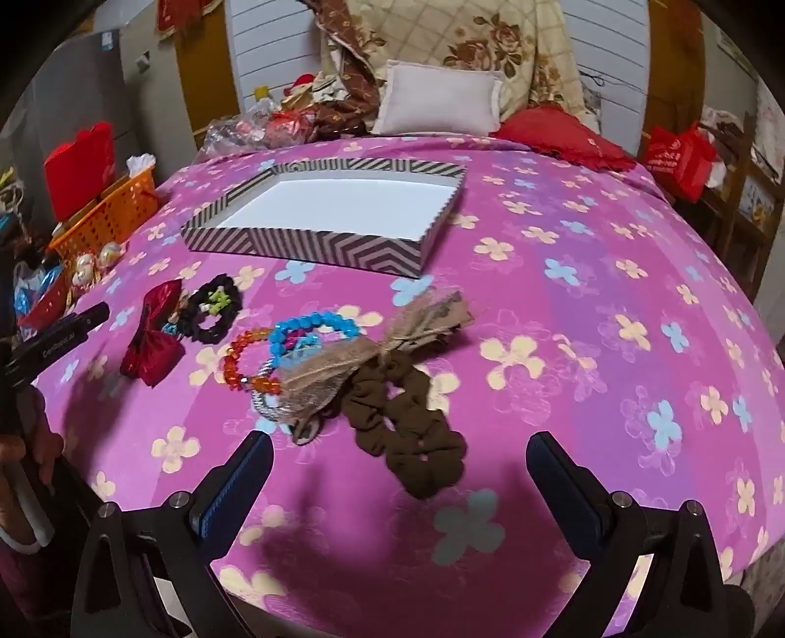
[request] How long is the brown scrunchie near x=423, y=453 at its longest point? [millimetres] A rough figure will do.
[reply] around 77 mm
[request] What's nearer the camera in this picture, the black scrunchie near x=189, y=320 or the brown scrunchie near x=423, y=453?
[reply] the brown scrunchie
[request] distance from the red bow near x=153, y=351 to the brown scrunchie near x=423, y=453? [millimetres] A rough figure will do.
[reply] around 228 mm
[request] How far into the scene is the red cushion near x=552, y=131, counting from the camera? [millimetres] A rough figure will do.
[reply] around 559 mm
